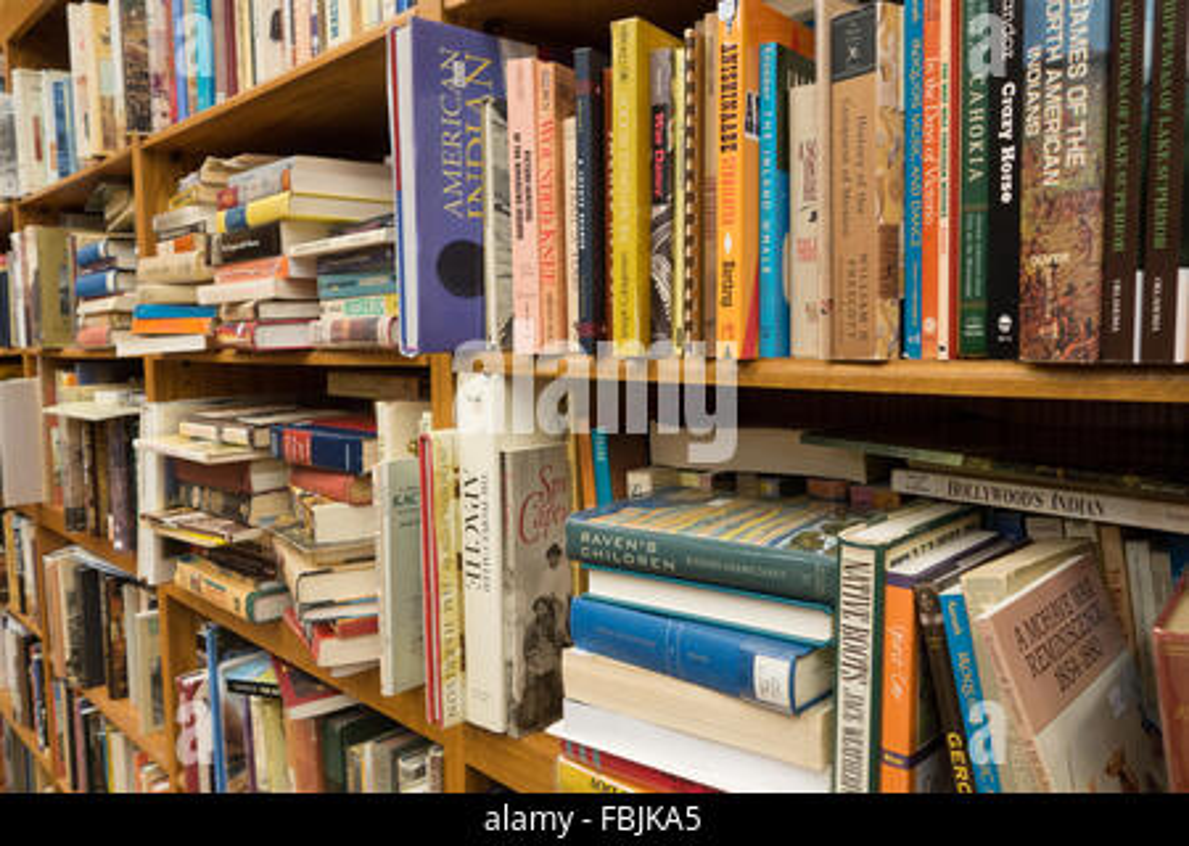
### From where this photo was taken, how far away is the orange book spine at <524, 204>?
About 93.7 cm.

### Work out how far the book with blue cover at <442, 175> is from the orange book spine at <524, 204>.
About 8.7 cm.

### For this image, determine the depth of the book with blue cover at <442, 175>.
About 96.7 cm.

### How far is the yellow book spine at <632, 181> from me, looking through this camera?
About 84.9 cm.

### What distance separates the leaning book at <1071, 683> from the yellow book spine at <632, 181>?
About 47.9 cm.

### Tell me which of the leaning book at <1071, 683> and the spot at <434, 545> is more distant from the lens.
The spot at <434, 545>.

### Along the viewing direction, how far away is the black book spine at <590, 194>?
About 89.0 cm.

### I'd like the distance from the camera to the spot at <688, 622>.
About 81.5 cm.

